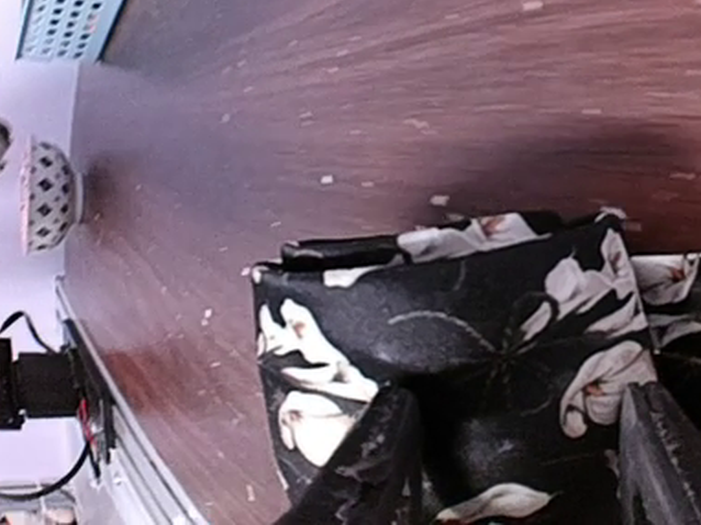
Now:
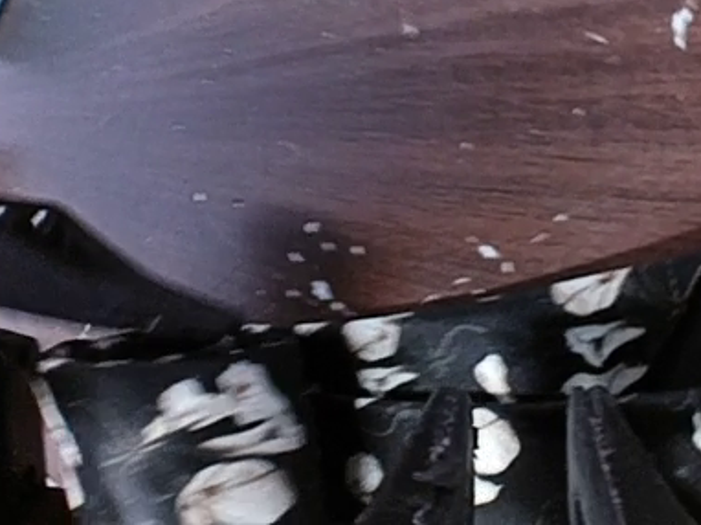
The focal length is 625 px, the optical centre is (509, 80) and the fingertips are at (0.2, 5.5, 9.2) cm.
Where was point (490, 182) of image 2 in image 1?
[617, 145]
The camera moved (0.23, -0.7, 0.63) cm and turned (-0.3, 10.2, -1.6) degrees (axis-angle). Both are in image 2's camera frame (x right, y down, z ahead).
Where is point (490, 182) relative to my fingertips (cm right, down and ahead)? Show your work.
Same point in image 1: (617, 145)
Lens distortion: small
With the camera's turn undone = (617, 145) rotated by (0.3, -10.2, 1.6) degrees = (503, 142)
Disparity in y = 142 - 182 = -40 px
Pixels from centre = 142 - 80 = 62 px
Depth = (focal length * move down - pixels from centre * move ahead) / disparity = (625 * (-0.7) - 62 * 0.63) / (-40) = (-437.5 - 39.06) / (-40) = -476.56 / (-40) = 11.9 cm
Right of the camera = (x - centre x) * depth / focal length = (490 - 509) * 11.9 / 625 = -0.4 cm
Down from the camera = (y - centre y) * depth / focal length = (182 - 80) * 11.9 / 625 = 1.9 cm
Offset = (right, down, depth) - fingertips = (-0.4, 1.9, 11.9) - (0.2, 5.5, 9.2) = (-0.6, -3.6, 2.7) cm
Between the fingers? no
